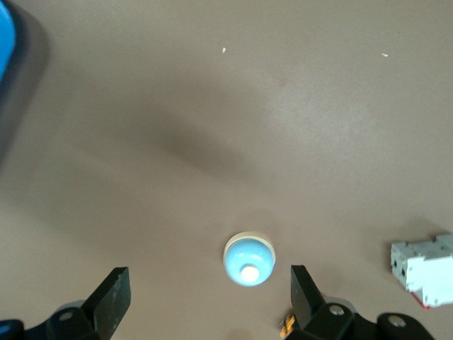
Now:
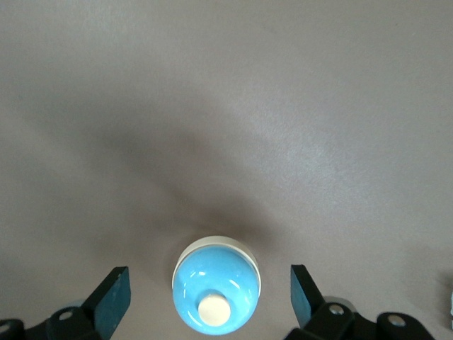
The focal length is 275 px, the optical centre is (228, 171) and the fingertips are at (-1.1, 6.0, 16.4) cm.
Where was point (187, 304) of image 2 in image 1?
[234, 272]
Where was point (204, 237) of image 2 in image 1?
[239, 233]
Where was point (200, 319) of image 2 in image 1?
[242, 279]
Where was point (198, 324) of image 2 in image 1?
[241, 281]
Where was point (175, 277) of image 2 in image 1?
[225, 257]
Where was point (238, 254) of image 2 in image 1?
[260, 241]
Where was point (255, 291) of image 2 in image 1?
[271, 261]
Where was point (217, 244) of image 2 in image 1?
[247, 237]
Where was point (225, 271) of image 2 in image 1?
[254, 252]
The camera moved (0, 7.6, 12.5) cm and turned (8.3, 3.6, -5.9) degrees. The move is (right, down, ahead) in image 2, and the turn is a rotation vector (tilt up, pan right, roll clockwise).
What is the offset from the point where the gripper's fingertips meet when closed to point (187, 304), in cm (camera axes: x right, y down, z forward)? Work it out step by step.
Match in image 1: (234, 272)
Lens distortion: small, but the parallax is too slight for a reliable depth
Depth ≈ 16.8 cm
Right of the camera = (x − centre x) × depth / focal length = (187 − 228) × 16.8 / 275 = -2.5 cm
Down from the camera = (y − centre y) × depth / focal length = (304 − 171) × 16.8 / 275 = 8.1 cm
Offset = (right, down, depth) − fingertips = (-2.5, 8.1, 16.8) − (-1.1, 6.0, 16.4) = (-1.4, 2.1, 0.4) cm
Between the fingers? no
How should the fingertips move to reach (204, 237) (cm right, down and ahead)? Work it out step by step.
Match in image 1: (239, 233)
Lens distortion: small
With the camera's turn undone = (239, 233) rotated by (-8.3, -3.6, 5.9) degrees = (213, 276)
Parallax in y = 276 − 237 = 39 px
Pixels from centre = 276 − 171 = 105 px
Depth = (focal length × move down − pixels from centre × move ahead) / parallax = (275 × 7.6 − 105 × 12.5) / 39 = (2090 − 1312.5) / 39 = 777.5 / 39 = 19.9 cm
Right of the camera = (x − centre x) × depth / focal length = (204 − 228) × 19.9 / 275 = -1.7 cm
Down from the camera = (y − centre y) × depth / focal length = (237 − 171) × 19.9 / 275 = 4.8 cm
Offset = (right, down, depth) − fingertips = (-1.7, 4.8, 19.9) − (-1.1, 6.0, 16.4) = (-0.6, -1.2, 3.5) cm
Between the fingers? no
